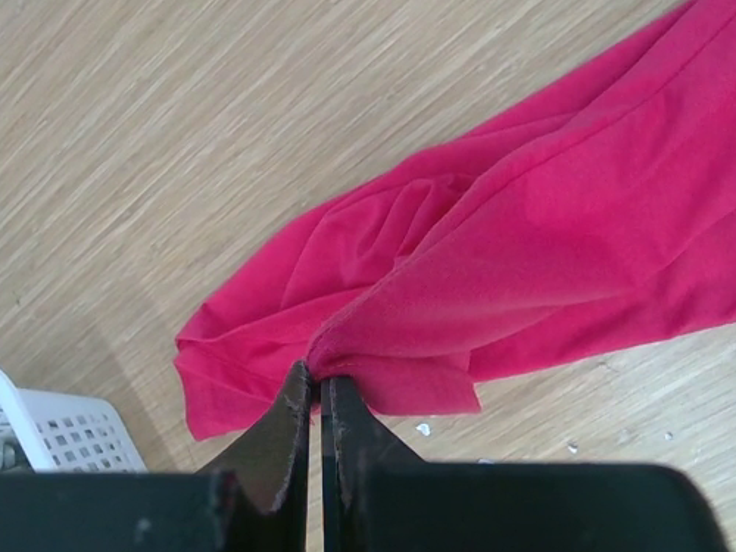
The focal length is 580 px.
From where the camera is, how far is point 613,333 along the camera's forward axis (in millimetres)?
289

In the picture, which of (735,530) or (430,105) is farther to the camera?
(430,105)

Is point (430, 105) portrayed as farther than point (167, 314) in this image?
No

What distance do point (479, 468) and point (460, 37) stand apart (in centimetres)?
32.6

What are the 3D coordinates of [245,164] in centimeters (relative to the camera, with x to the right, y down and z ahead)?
(-7.8, -7.0, 36.5)

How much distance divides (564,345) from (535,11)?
0.574ft

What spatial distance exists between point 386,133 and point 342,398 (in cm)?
24.5

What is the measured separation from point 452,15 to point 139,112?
214mm

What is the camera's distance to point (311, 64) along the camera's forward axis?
0.352 meters

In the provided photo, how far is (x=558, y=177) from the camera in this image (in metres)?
0.266

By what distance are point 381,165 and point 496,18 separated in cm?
9.8

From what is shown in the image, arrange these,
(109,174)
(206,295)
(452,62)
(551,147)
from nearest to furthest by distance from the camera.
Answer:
(551,147), (452,62), (206,295), (109,174)

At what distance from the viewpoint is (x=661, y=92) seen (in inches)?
10.72

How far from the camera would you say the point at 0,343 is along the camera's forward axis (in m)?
0.428

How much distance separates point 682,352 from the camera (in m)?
0.289

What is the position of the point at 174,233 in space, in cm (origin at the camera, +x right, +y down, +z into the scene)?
(-12.9, -2.8, 38.0)

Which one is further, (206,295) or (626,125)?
(206,295)

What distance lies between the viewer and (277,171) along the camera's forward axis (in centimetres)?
35.8

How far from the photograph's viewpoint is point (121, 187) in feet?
1.293

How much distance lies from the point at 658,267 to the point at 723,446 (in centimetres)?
9.4

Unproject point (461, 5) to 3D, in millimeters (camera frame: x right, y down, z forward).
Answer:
(51, -148, 326)

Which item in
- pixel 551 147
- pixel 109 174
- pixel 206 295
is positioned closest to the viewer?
pixel 551 147

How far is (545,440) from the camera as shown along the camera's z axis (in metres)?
0.307
